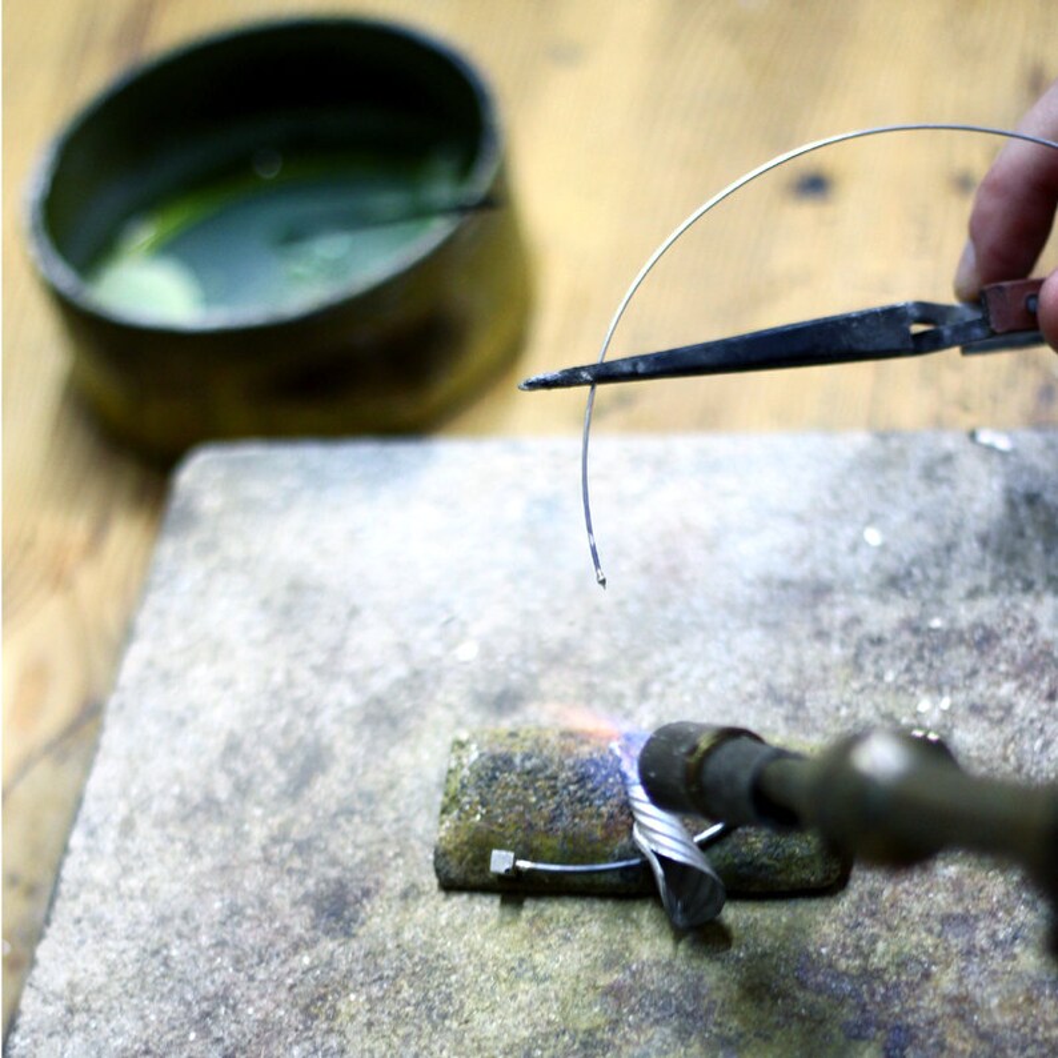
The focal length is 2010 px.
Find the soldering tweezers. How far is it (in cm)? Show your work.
Location: (837, 339)
Edge pixels: (521, 387), (1033, 311)
Size in the image = √((1033 - 521)² + (387 - 311)²) = 518 px
True size ≈ 8.7 cm
Depth = focal length × true size / size in the image = 2010 × 8.7 / 518 = 33.8 cm
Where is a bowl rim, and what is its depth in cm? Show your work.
Location: (255, 315)
Edge pixels: (31, 243), (495, 115)
Size in the image = √((495 - 31)² + (243 - 115)²) = 481 px
True size ≈ 10.8 cm
Depth = focal length × true size / size in the image = 2010 × 10.8 / 481 = 45.1 cm
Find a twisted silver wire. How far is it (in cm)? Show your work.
Location: (670, 854)
Edge pixels: (614, 745), (705, 922)
Size in the image = √((705 - 614)² + (922 - 745)²) = 199 px
True size ≈ 3.3 cm
Depth = focal length × true size / size in the image = 2010 × 3.3 / 199 = 33.3 cm
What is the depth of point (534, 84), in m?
0.535
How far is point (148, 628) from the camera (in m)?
0.392
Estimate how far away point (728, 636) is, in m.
0.369
